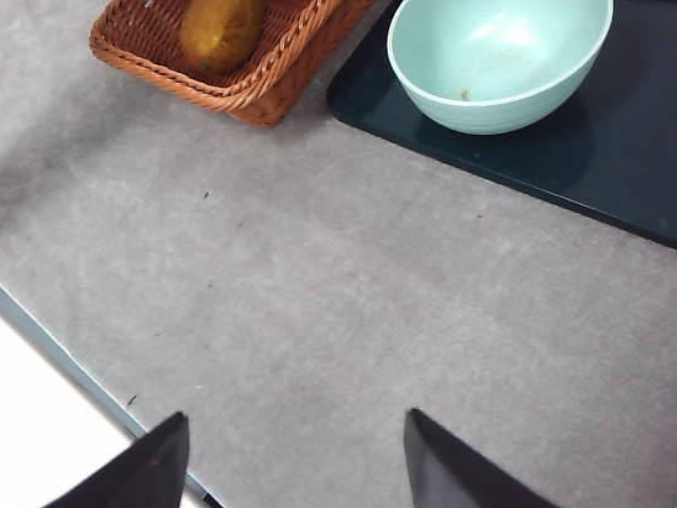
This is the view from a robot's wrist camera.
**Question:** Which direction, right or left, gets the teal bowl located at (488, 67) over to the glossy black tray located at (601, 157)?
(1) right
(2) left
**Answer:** 1

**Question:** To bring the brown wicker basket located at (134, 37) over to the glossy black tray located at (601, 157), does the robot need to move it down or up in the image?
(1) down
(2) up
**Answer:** 1

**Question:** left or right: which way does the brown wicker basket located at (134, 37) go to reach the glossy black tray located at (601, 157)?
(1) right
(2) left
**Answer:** 1

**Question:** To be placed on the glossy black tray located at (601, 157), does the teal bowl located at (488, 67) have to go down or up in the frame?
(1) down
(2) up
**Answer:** 1

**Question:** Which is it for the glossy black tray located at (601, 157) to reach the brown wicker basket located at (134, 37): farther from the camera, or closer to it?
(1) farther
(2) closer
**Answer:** 1

